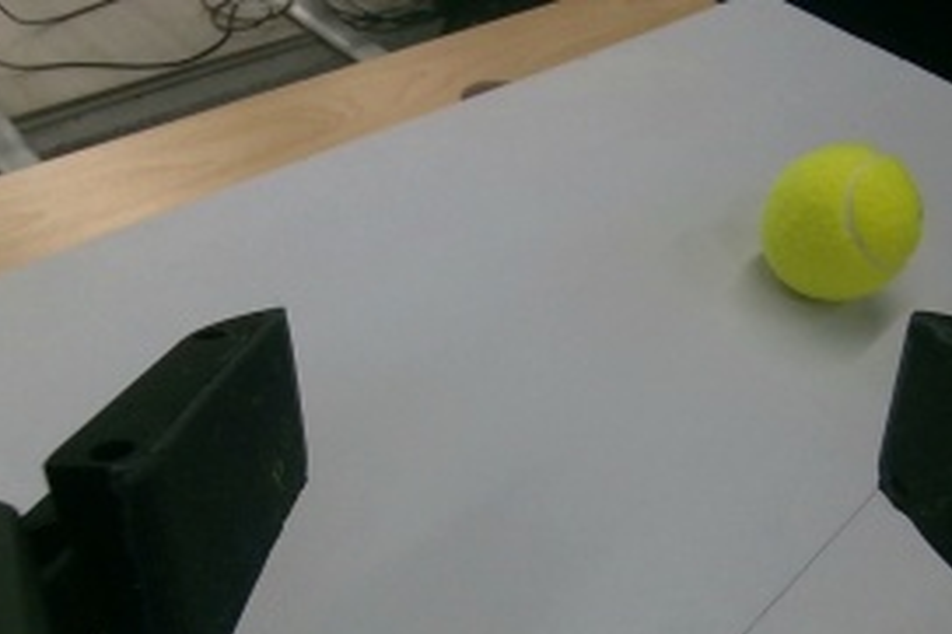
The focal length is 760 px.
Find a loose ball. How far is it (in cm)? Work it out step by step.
Position in the image: (845, 218)
Edge pixels: (761, 222), (922, 222)
Apparent size = 922 - 761 = 161 px
Physical size ~ 6.4 cm
Depth = focal length * physical size / apparent size = 760 * 6.4 / 161 = 30.2 cm
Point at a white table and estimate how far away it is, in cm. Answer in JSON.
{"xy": [505, 436], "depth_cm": 27.9}
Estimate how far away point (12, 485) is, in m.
0.244
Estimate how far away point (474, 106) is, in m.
0.427
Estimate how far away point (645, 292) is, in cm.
34.0
